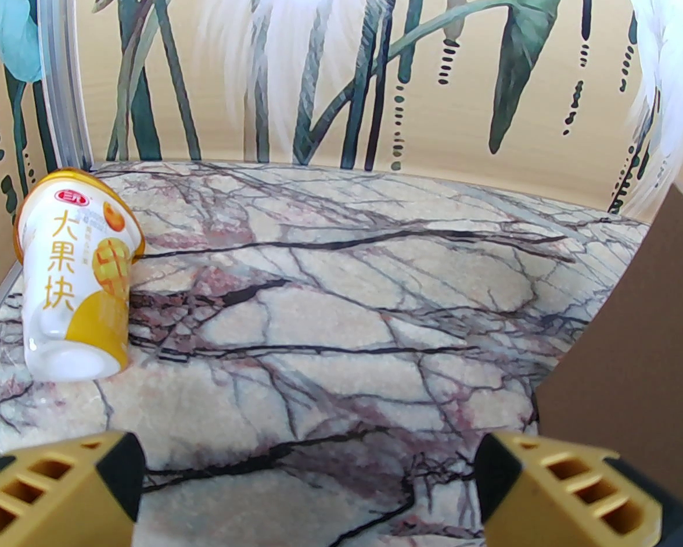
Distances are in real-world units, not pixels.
Point (x=450, y=106) from point (x=207, y=215), distance? No need to be exact.
290 mm.
what is distance of point (x=58, y=362) to the camera
No need to be exact.
159 mm.
Any idea how far point (x=58, y=362) is from point (x=129, y=157)? No need to be exact.
336 mm.
